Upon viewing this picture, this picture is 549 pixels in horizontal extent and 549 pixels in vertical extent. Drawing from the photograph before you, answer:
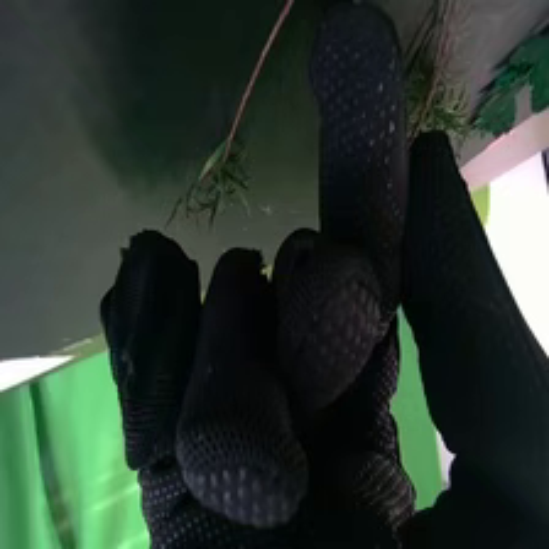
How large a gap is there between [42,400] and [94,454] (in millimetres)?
231

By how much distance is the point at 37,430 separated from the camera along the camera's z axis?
3.537ft

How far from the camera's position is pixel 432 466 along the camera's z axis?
4.250 ft

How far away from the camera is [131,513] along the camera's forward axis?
3.666 ft

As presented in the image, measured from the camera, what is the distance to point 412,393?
1.317m

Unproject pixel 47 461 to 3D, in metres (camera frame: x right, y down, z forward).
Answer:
(-0.899, 0.418, 1.076)

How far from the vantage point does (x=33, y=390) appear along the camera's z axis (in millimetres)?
1087

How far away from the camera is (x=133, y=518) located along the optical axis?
111.7cm

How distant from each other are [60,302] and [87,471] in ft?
3.909

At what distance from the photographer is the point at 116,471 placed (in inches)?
44.28

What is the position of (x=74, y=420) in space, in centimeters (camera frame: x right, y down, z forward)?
(-82.2, 33.7, 111.3)

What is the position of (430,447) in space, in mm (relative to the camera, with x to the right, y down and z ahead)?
(726, 466, 1304)

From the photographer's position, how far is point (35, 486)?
1.058 meters

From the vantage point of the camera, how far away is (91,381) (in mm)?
1141
